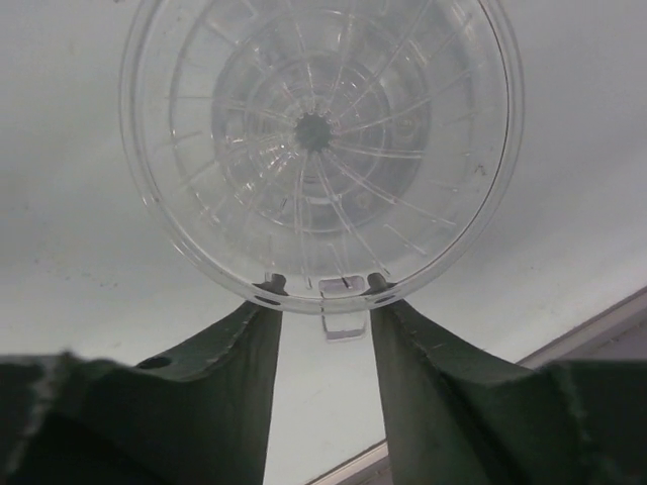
Q1. Guess how far the spot at (242, 455) is from the lens. Report lengths in centimetres.
A1. 8.0

Q2. What depth does the camera see the spot at (119, 108) at (centimetres)?
A2. 17.4

Q3. If I'm looking through this camera, how far away is the spot at (417, 20) (centimetres)?
A3. 17.2

Q4. Along the viewing direction, how far away is the spot at (126, 29) (centimetres)?
A4. 16.6

Q5. How far is the spot at (54, 289) from where the picture was taken (centimetres)?
A5. 19.6

Q6. How far does the spot at (211, 51) lie from the point of view of this shot (centimetres)?
A6. 16.8

Q7. Give me the range from the camera to the spot at (568, 246). Report lengths in centimetres.
A7. 21.7

